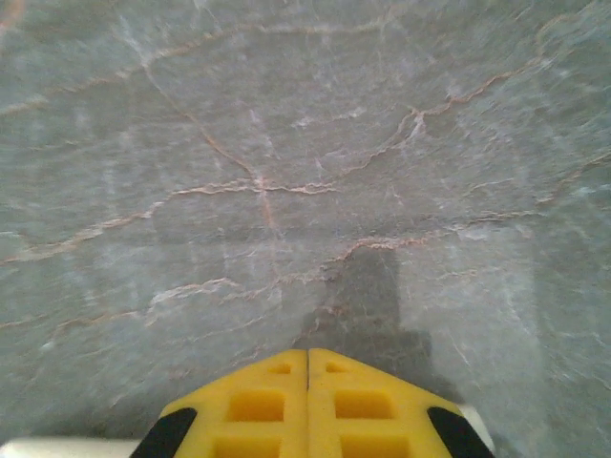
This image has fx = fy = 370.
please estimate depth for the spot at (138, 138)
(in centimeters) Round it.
about 16 cm
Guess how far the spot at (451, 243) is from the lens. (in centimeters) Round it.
about 14 cm
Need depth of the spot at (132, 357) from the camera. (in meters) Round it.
about 0.15 m
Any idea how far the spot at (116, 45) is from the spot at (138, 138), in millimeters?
about 49 mm
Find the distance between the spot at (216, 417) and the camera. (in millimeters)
about 62 mm
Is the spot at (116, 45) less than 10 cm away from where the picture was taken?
no
